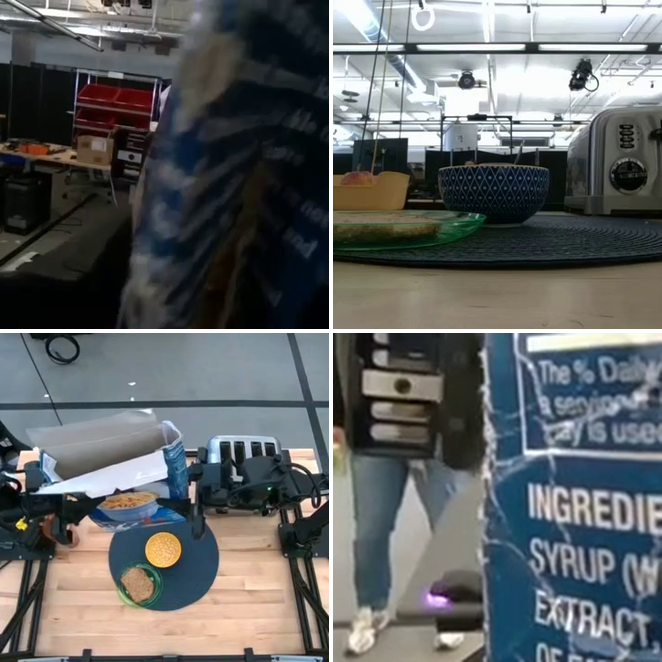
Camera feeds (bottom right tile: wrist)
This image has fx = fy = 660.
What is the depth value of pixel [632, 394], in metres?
~0.053m
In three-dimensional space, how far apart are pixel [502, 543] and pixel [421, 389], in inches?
~9.2in
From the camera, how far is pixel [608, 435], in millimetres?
~54mm
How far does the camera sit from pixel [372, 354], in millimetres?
~286mm
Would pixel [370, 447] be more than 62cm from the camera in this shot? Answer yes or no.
no
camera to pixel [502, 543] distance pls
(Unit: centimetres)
~6.3cm
